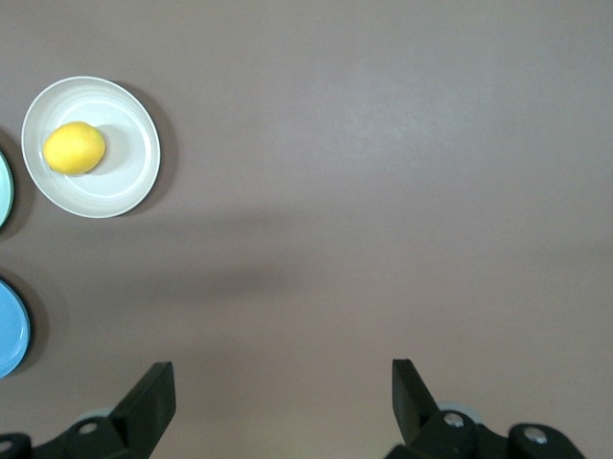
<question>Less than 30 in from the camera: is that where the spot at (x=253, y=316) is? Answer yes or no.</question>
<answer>yes</answer>
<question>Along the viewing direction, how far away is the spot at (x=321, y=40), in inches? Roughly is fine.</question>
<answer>about 20 in</answer>
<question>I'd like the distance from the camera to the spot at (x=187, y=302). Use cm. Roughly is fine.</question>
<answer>about 59 cm</answer>
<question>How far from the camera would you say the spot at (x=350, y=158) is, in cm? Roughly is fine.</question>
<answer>about 55 cm</answer>
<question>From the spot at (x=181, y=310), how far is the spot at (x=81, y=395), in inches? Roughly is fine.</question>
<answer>about 9 in</answer>
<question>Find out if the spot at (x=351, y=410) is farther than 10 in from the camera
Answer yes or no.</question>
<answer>yes</answer>
